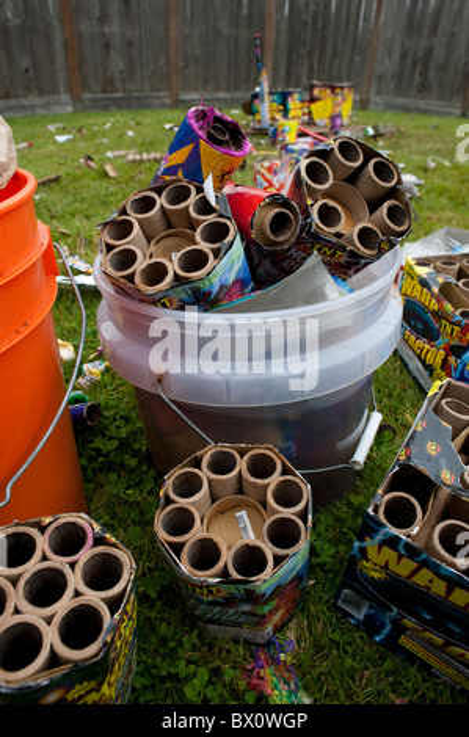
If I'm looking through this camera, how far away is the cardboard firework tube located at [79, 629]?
49.6cm.
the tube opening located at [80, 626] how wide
3.4cm.
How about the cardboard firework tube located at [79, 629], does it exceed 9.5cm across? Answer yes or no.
No.
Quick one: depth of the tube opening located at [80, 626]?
49.5cm.
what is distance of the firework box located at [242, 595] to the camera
54.4cm.
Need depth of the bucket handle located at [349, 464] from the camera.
72.1cm.
